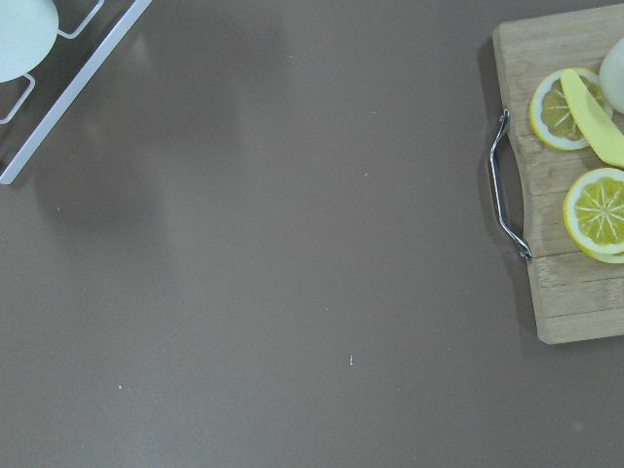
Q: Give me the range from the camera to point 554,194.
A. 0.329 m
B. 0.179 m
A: A. 0.329 m
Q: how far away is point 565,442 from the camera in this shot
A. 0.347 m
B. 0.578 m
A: A. 0.347 m
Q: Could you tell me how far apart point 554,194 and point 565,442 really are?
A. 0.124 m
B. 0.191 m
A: B. 0.191 m
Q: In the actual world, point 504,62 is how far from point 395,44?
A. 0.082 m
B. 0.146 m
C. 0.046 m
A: A. 0.082 m
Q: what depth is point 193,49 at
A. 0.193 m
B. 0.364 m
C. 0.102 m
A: B. 0.364 m
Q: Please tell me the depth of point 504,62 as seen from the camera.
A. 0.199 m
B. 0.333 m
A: B. 0.333 m
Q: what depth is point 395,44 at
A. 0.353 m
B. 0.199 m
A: A. 0.353 m
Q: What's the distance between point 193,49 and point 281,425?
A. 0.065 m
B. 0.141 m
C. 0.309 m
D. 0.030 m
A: C. 0.309 m
